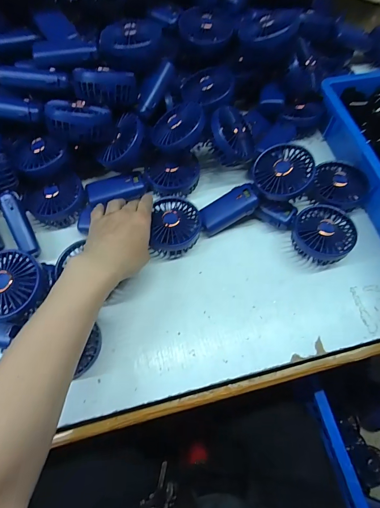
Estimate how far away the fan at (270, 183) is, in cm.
46.2
